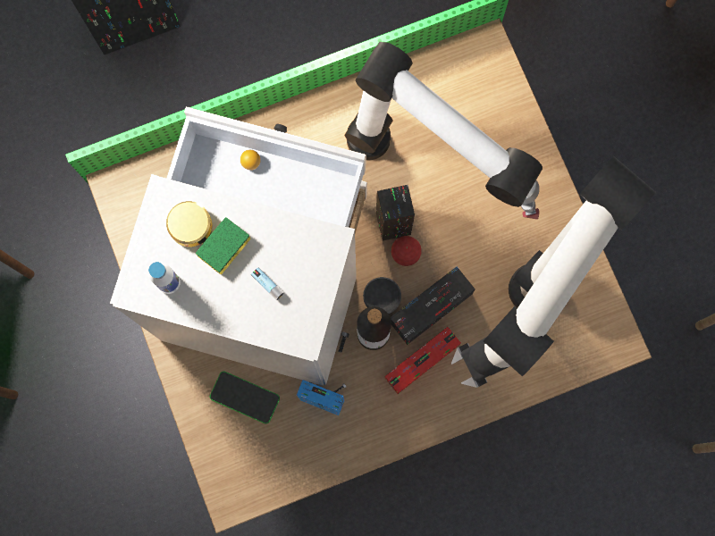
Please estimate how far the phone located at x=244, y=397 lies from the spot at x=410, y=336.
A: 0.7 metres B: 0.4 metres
B

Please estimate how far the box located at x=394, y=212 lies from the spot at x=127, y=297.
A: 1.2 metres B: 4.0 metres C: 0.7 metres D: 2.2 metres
C

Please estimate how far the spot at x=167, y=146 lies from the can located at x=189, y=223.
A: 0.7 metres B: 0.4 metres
A

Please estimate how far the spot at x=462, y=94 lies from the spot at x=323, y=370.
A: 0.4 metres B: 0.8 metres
B

